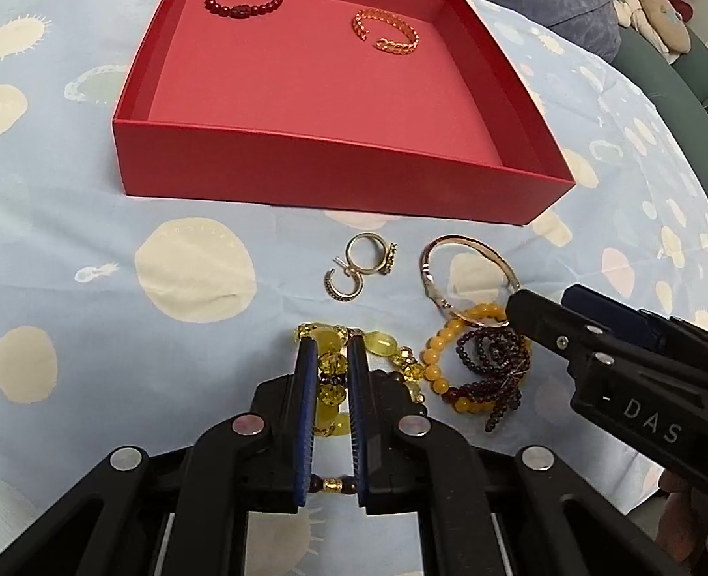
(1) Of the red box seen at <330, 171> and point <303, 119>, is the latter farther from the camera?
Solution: yes
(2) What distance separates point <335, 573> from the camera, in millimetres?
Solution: roughly 134 millimetres
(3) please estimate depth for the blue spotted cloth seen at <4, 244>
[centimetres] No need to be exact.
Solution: roughly 13 centimetres
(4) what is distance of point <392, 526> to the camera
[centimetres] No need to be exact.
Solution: roughly 15 centimetres
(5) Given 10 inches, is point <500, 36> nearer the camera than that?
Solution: no
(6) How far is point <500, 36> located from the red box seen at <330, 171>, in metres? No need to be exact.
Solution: roughly 0.38 metres
